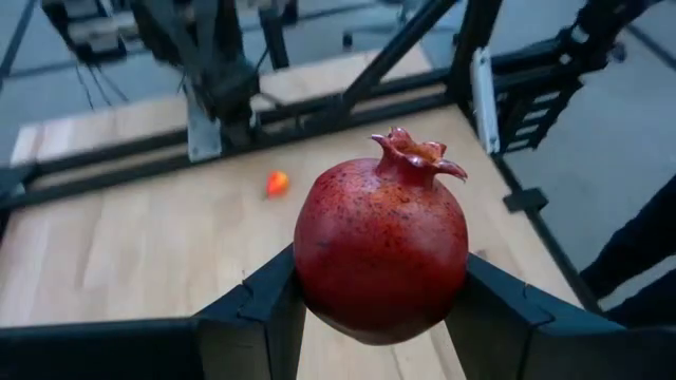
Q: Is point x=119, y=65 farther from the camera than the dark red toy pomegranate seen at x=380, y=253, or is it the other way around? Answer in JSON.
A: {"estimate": "point x=119, y=65"}
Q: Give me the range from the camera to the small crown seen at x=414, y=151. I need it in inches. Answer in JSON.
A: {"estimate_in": 3.1}
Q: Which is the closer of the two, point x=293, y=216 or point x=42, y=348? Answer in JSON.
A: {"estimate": "point x=42, y=348"}
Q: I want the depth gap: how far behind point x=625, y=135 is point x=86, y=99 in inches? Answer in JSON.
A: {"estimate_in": 14.7}
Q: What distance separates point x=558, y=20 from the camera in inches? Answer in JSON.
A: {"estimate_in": 81.0}
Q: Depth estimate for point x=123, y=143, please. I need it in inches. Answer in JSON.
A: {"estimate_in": 21.6}
